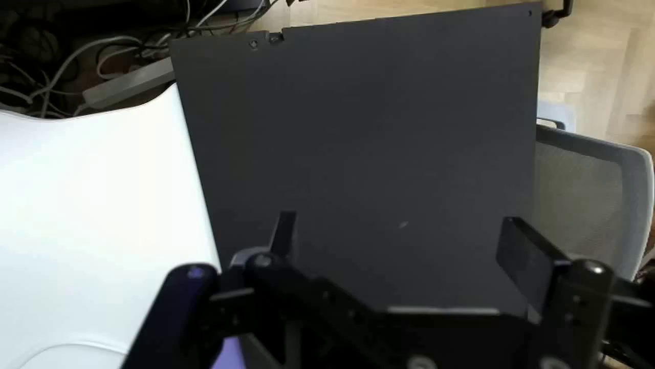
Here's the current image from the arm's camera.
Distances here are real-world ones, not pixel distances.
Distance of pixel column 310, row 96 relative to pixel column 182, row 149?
Roughly 21.1cm
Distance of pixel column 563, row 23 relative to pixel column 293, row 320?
Roughly 200.7cm
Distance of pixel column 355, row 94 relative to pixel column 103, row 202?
Roughly 39.6cm
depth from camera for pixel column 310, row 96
Roughly 50.1cm
